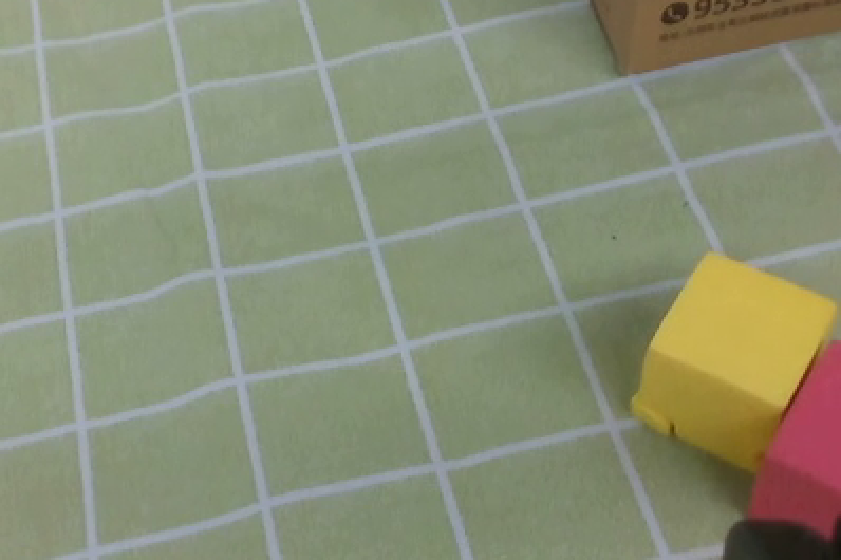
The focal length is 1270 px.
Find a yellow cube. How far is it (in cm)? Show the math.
Position in the image: (732, 351)
Edges: (685, 440), (773, 277)
Span in the image = √((773 - 685)² + (440 - 277)²) = 185 px
True span ≈ 4.9 cm
Depth = focal length · true span / span in the image = 1270 · 4.9 / 185 = 33.6 cm
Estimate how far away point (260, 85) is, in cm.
44.5
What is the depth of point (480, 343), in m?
0.371
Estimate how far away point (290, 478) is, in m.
0.352
